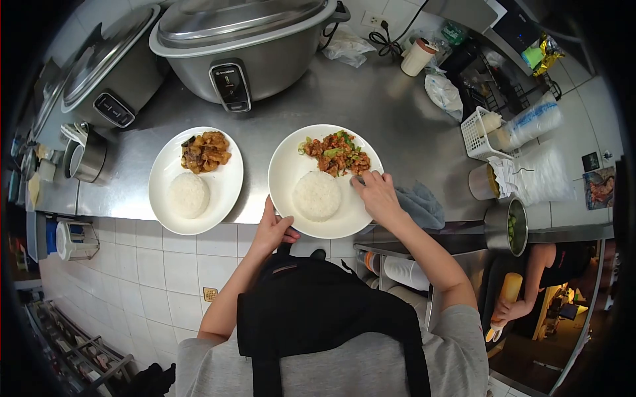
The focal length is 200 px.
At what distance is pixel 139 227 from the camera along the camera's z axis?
1.08 meters

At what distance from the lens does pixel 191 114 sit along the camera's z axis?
0.45m

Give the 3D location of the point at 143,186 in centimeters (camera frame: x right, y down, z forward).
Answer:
(-47.8, -5.5, 40.2)

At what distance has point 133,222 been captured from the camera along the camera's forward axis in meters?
1.08

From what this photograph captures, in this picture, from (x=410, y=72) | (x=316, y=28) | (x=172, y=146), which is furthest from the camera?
(x=410, y=72)

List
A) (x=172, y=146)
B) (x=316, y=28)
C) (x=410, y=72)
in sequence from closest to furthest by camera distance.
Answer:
1. (x=316, y=28)
2. (x=172, y=146)
3. (x=410, y=72)

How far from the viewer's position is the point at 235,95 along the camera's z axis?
1.190 feet

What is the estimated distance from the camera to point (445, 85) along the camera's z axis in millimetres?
516

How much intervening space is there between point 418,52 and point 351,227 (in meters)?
0.60

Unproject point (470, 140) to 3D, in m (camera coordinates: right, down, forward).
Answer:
(0.519, -0.225, 0.525)

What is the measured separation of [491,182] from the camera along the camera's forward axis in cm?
43.2

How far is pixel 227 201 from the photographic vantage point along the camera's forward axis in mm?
396

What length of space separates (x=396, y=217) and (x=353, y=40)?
1.904 feet

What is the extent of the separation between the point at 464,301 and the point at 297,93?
644 millimetres

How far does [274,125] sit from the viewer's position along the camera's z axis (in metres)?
0.49

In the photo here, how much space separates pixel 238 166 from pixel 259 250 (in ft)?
0.62

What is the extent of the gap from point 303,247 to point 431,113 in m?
0.98

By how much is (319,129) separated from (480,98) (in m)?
0.76

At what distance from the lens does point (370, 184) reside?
0.41m

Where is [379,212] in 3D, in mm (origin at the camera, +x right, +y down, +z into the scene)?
(116, 11, 373)

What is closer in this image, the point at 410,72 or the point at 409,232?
the point at 409,232

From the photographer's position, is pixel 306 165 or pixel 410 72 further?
pixel 410 72
